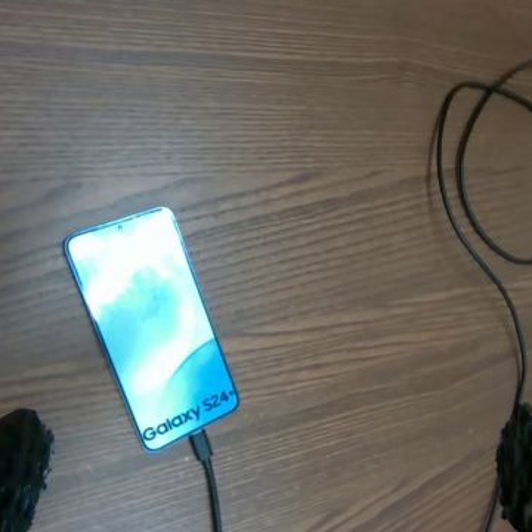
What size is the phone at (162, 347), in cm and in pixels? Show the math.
Actual size ≈ 15.7 cm
Opposite edges: (115, 222), (194, 432)
Size in the image = √((194 − 115)² + (432 − 222)²) = 224 px
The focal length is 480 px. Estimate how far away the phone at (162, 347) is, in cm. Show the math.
Distance from the camera = focal length × actual size ÷ size in the image = 480 × 15.7 ÷ 224 = 33.6 cm
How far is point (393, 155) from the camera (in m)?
0.442
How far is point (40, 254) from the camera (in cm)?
30.9
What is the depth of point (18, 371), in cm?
30.1
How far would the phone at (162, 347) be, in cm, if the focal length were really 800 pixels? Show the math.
Distance from the camera = focal length × actual size ÷ size in the image = 800 × 15.7 ÷ 224 = 56.1 cm
